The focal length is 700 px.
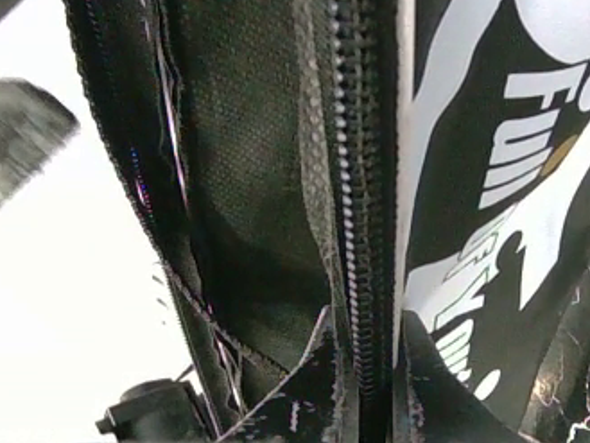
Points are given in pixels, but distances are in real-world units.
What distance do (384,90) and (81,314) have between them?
78.9 centimetres

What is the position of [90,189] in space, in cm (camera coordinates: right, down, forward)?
(-21.5, -3.4, 78.4)

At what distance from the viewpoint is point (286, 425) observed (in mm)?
85

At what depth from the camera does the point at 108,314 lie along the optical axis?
0.827 m

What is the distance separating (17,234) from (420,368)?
0.724m

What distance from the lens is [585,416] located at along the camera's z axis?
0.308 meters

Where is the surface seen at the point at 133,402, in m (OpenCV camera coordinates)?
(-0.120, 0.137, 0.546)

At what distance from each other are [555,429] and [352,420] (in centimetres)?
28.0

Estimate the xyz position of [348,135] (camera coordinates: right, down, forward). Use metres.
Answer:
(0.006, -0.009, 0.074)

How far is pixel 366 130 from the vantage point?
0.241ft

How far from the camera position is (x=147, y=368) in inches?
33.96

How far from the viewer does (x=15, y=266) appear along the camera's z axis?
769 mm

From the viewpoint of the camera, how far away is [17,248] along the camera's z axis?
765mm

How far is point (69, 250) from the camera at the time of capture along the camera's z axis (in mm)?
790

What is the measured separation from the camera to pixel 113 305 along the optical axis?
0.828 meters

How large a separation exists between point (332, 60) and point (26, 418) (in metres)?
0.834
